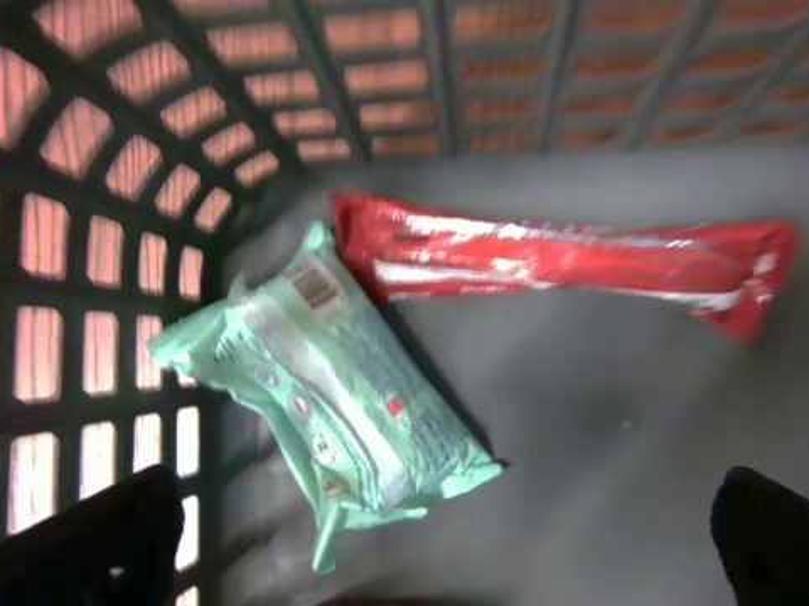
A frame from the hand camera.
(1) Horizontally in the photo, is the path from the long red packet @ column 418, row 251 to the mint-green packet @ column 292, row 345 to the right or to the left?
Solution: Left
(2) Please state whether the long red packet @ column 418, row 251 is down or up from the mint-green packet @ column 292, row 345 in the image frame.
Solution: Up
